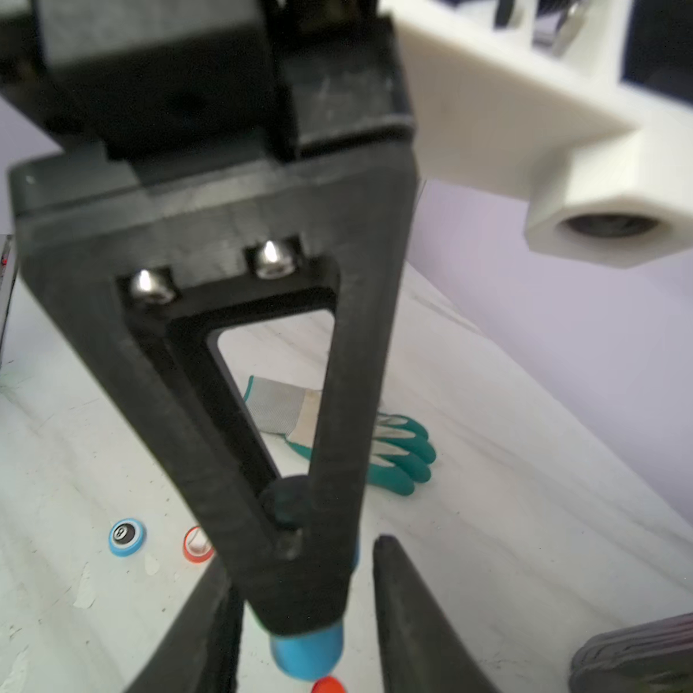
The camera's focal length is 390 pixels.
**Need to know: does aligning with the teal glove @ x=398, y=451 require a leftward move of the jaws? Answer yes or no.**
no

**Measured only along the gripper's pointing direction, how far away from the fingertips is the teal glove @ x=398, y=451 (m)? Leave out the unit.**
0.264

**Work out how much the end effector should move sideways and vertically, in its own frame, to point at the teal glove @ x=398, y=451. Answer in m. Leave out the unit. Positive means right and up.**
[0.098, -0.202]

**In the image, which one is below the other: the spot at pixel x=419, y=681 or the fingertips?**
the spot at pixel x=419, y=681

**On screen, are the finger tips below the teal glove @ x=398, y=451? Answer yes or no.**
yes

